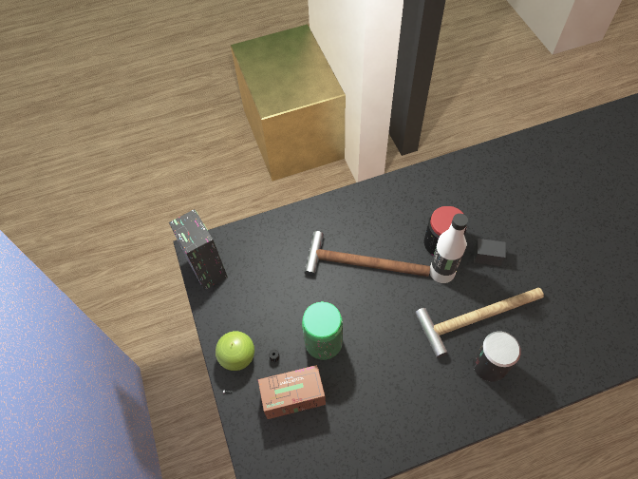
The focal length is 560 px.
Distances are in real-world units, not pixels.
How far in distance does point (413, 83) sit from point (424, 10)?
30.8cm

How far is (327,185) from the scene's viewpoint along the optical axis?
234.0 centimetres

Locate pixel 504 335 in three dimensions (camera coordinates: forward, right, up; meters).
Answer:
(1.123, 0.373, -0.192)

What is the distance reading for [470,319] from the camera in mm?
1233

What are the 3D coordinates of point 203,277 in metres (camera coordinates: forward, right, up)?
(1.272, -0.263, -0.088)

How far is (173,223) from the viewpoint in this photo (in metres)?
1.198

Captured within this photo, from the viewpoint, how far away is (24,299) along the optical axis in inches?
45.86

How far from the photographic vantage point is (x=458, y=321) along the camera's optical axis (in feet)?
4.034

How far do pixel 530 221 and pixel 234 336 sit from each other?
2.535 feet

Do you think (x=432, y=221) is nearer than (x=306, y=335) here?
No

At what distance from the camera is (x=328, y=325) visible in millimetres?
1118

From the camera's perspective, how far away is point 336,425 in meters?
1.151

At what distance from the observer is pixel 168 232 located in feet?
7.380

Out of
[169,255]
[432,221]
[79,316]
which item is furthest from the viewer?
[169,255]

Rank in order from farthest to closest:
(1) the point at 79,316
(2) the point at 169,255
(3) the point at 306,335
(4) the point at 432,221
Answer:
1. (2) the point at 169,255
2. (1) the point at 79,316
3. (4) the point at 432,221
4. (3) the point at 306,335

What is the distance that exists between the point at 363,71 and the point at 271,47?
0.581 meters

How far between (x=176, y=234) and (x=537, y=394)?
833 mm

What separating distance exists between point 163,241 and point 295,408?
50.20 inches

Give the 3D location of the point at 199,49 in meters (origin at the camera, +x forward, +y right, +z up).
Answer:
(2.783, -0.594, 0.944)

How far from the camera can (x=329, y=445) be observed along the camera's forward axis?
3.714 feet

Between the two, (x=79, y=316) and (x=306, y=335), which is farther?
(x=79, y=316)

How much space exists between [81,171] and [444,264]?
1803 millimetres
